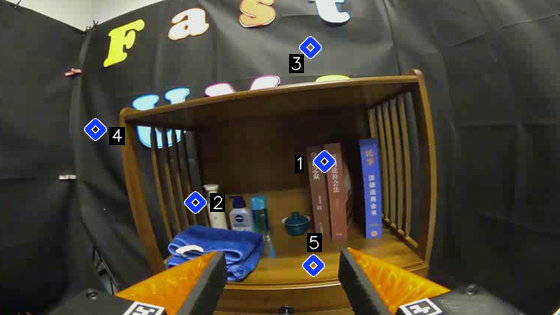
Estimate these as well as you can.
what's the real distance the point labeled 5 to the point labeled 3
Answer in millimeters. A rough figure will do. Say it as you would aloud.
one thousand eighty-three millimetres
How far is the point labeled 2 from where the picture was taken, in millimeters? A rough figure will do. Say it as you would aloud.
six hundred seventy-nine millimetres
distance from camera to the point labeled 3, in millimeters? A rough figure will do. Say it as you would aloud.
one thousand eighty-two millimetres
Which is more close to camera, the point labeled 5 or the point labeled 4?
the point labeled 5
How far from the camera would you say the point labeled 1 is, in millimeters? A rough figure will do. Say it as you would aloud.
five hundred fifty-seven millimetres
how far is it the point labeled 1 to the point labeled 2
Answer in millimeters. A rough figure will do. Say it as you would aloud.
four hundred millimetres
